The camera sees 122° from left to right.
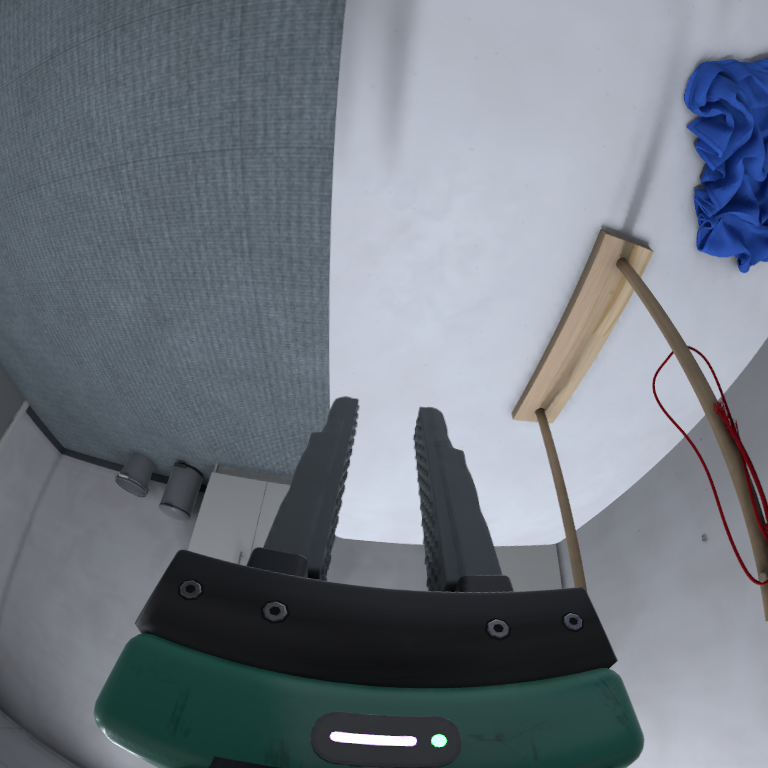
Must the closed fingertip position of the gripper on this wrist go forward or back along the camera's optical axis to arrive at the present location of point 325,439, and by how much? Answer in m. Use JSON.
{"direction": "back", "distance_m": 0.044}

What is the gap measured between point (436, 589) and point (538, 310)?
1.226 feet

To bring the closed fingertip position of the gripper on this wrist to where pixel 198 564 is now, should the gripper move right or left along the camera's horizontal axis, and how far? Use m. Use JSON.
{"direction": "left", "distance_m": 0.035}

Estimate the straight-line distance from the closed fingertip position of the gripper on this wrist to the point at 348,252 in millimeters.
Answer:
237

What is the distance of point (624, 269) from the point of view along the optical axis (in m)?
0.298

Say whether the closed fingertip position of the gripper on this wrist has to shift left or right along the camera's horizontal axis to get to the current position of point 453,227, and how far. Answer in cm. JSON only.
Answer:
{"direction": "right", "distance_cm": 6.5}

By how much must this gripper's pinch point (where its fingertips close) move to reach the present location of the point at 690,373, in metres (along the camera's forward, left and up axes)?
(0.038, -0.231, 0.024)

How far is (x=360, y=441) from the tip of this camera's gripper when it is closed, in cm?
43.2

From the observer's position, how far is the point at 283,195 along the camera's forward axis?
0.986 meters

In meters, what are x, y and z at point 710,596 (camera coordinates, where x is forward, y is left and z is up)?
(0.592, -0.924, -0.601)

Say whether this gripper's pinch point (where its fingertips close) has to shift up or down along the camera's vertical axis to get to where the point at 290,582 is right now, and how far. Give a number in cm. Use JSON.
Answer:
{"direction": "down", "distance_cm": 1.8}

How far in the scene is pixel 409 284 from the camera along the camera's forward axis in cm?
37.2

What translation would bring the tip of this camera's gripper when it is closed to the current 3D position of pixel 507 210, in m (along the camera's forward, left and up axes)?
(0.135, -0.116, 0.181)

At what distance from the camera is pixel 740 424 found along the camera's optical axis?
2.101ft

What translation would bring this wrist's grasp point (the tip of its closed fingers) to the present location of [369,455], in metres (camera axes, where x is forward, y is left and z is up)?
(0.453, 0.027, -0.108)

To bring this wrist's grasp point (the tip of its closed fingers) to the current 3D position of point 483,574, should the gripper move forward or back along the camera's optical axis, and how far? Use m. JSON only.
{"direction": "back", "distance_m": 0.095}

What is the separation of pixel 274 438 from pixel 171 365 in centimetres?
70.3

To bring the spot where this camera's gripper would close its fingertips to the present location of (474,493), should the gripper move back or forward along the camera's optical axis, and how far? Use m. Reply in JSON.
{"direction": "back", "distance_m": 0.064}

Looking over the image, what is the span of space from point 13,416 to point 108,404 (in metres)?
1.242

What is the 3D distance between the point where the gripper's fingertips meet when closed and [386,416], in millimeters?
372
